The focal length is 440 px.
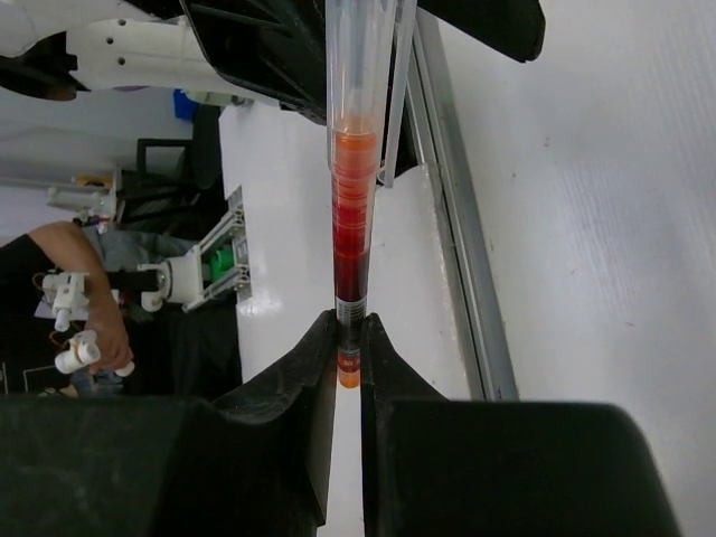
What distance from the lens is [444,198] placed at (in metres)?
0.479

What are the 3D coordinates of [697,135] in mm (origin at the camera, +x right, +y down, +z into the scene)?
(220, -86, 289)

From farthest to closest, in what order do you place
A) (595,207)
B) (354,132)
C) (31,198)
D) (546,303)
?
1. (31,198)
2. (546,303)
3. (595,207)
4. (354,132)

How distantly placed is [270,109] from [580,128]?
60.2cm

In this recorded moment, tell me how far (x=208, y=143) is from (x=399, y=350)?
1206mm

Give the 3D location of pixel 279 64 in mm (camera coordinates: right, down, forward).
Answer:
(-33, -74, 161)

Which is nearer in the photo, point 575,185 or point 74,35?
point 575,185

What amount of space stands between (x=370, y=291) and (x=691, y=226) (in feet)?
1.147

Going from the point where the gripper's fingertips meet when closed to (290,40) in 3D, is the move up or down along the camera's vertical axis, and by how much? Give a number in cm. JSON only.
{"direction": "up", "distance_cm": 9.3}

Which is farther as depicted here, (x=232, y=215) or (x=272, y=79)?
(x=232, y=215)

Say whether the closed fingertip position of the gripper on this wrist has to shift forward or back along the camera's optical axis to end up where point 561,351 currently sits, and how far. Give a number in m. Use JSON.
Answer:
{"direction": "forward", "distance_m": 0.213}

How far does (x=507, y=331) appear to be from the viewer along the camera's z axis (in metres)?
0.404

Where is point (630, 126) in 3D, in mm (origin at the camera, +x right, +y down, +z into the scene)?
(195, -103, 323)

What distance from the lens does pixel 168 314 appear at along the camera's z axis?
108.2cm

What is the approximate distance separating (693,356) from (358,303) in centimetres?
27.6

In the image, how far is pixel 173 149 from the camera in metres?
1.874

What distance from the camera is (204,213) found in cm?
212.9

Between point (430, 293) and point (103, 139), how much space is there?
260.6 cm

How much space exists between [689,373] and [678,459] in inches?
2.36

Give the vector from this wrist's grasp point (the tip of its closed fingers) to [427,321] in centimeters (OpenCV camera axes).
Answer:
(7.1, 4.2, 32.8)

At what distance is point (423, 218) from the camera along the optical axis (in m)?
0.486

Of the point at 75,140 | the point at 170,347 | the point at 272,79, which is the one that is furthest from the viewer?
the point at 75,140

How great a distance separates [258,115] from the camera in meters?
0.853

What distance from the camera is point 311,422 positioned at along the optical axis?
68 millimetres

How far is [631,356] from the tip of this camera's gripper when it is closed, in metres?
0.266

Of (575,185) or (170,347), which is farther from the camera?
(170,347)

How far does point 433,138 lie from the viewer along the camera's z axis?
48.7 cm
